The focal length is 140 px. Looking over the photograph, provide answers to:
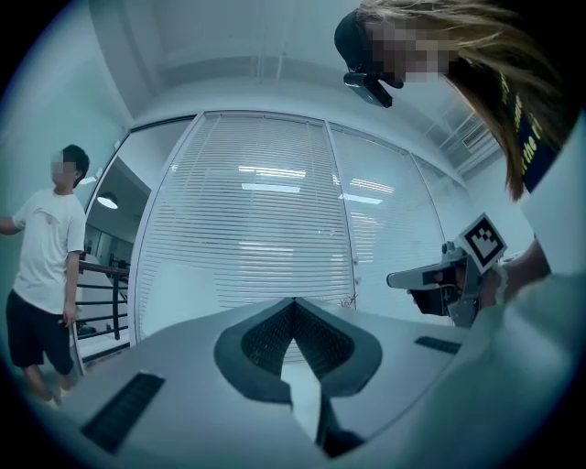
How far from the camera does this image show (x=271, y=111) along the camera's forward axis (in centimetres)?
90.0

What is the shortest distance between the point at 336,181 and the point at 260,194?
0.477m

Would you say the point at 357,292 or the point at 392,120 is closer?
the point at 357,292

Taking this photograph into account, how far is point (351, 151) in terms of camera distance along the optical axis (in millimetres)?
967

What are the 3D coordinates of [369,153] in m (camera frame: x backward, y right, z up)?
(-1.016, 0.663, 0.687)

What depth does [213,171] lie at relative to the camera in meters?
0.693

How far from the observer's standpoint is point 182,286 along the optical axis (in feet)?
0.853

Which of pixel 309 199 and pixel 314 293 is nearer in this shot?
pixel 314 293

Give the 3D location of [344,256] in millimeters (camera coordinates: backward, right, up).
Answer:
(-670, 261, -120)

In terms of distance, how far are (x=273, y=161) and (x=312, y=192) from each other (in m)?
0.313

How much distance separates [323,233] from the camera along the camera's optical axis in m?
0.692

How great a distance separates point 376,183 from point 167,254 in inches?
53.06

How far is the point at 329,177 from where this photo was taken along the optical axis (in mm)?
826

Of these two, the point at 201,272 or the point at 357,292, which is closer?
the point at 201,272

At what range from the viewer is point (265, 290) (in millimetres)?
559

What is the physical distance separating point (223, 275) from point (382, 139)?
1.745 meters

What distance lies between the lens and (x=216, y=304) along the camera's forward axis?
324 mm
